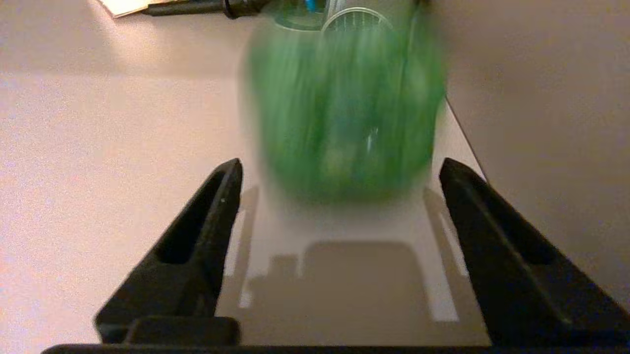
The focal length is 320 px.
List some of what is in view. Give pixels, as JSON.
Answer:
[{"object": "countertop", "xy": [99, 162]}]

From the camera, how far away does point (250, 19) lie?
0.314 meters
